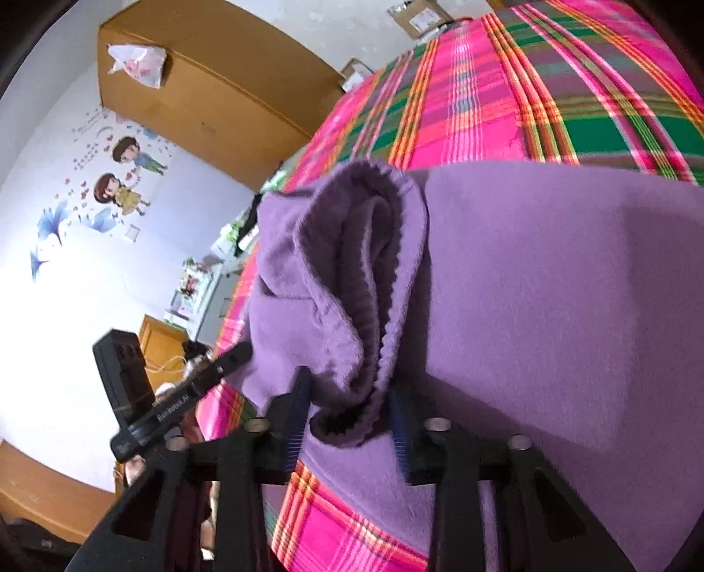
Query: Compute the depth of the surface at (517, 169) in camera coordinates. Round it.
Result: about 11 centimetres
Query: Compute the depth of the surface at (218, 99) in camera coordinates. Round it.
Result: about 90 centimetres
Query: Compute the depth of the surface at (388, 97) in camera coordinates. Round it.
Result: about 32 centimetres
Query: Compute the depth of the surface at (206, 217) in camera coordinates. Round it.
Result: about 155 centimetres
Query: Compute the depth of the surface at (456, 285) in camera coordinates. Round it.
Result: about 12 centimetres
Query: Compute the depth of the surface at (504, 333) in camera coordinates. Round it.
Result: about 9 centimetres
